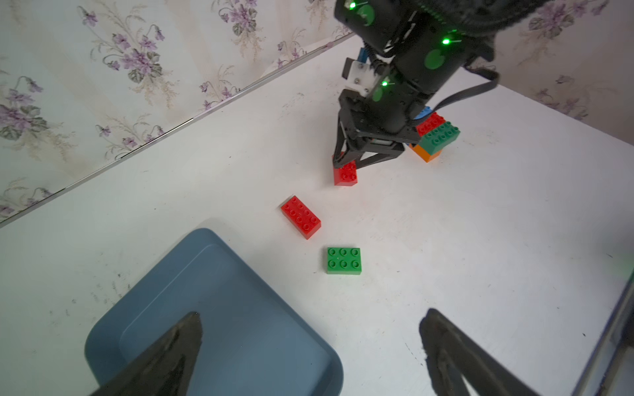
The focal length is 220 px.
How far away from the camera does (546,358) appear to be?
0.263 meters

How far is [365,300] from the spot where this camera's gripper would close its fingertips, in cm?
23.8

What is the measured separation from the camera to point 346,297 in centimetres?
30.9

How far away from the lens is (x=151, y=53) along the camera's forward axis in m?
0.435

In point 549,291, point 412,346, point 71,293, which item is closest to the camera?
point 412,346

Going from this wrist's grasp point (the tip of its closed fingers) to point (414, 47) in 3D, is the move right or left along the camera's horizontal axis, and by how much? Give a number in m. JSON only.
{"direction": "right", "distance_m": 0.092}

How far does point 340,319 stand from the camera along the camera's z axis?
0.296 meters

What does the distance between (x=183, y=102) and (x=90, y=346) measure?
0.449 m

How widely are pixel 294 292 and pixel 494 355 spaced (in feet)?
0.835

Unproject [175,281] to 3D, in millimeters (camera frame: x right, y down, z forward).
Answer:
(-205, 120, 331)

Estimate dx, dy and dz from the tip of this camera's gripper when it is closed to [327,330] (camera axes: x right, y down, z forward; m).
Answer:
(0.018, 0.115, 0.196)

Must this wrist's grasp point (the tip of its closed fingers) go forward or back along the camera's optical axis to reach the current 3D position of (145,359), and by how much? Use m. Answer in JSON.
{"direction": "back", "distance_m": 0.028}

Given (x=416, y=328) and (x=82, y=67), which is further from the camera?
(x=82, y=67)

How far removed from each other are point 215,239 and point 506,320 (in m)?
0.414

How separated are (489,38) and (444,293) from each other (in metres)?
0.276

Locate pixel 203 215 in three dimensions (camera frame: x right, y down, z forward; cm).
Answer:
(-19.2, 3.4, 38.8)

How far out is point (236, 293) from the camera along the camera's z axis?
319 millimetres

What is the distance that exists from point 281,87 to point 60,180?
0.498 meters

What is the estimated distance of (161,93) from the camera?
48.1 centimetres

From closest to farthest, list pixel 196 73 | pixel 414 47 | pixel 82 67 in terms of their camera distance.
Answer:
pixel 414 47, pixel 82 67, pixel 196 73

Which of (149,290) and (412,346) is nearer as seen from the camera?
(412,346)

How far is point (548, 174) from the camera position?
38.5 centimetres

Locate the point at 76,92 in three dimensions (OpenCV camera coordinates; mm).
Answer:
(-424, -172, 397)

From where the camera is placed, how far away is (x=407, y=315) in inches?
11.56

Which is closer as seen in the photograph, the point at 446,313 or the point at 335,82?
the point at 446,313

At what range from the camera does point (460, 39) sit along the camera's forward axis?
0.587ft

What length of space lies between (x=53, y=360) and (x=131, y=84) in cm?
43.5
